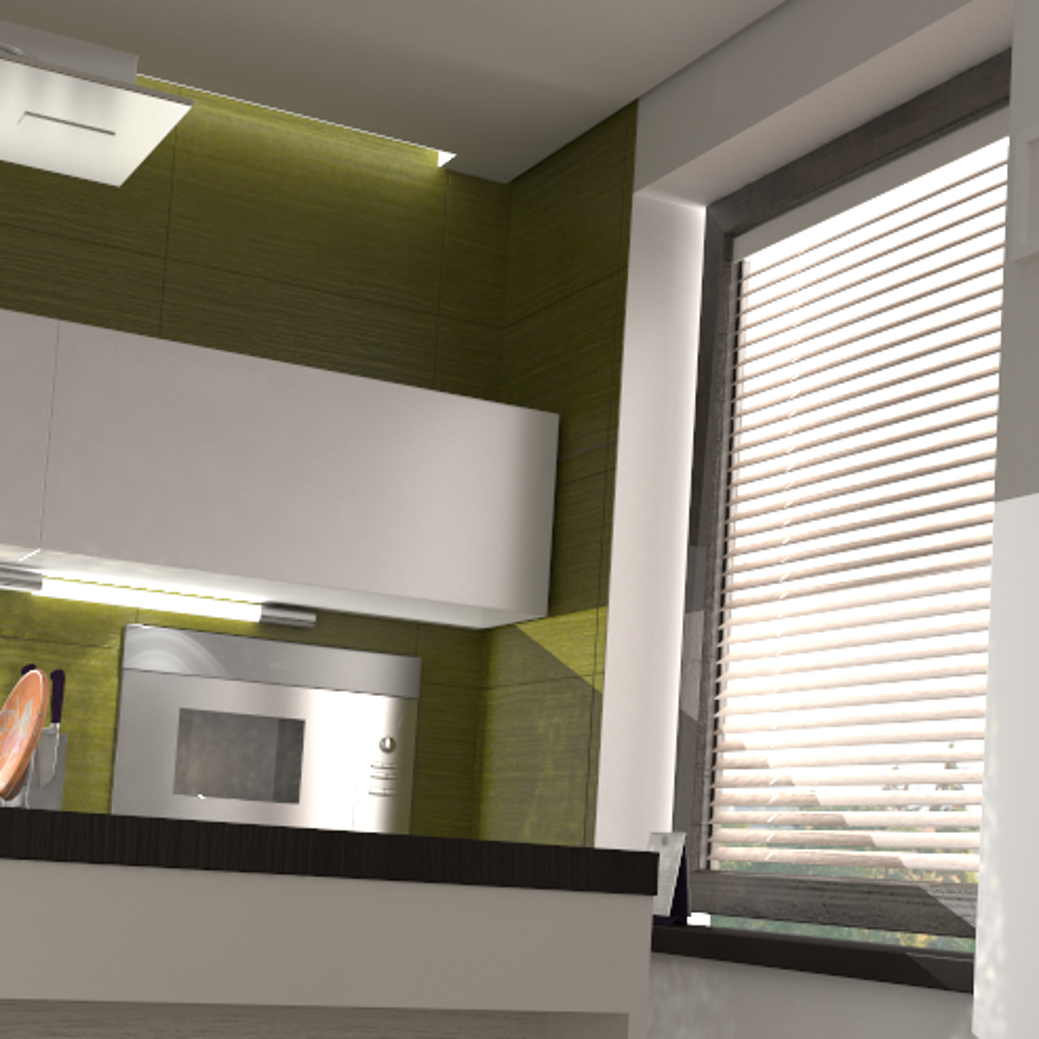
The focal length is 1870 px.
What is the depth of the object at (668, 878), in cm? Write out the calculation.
Opposite edges: (666, 832), (671, 923)
True size: about 16.9 cm
Size in pixels = sqrt((671 - 666)^2 + (923 - 832)^2) = 91 px
Distance = focal length * true size / size in pixels = 1870 * 16.9 / 91 = 347.3 cm
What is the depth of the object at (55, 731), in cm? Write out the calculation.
Opposite edges: (57, 668), (43, 788)
True size: about 23.3 cm
Size in pixels = sqrt((57 - 43)^2 + (788 - 668)^2) = 121 px
Distance = focal length * true size / size in pixels = 1870 * 23.3 / 121 = 360.1 cm
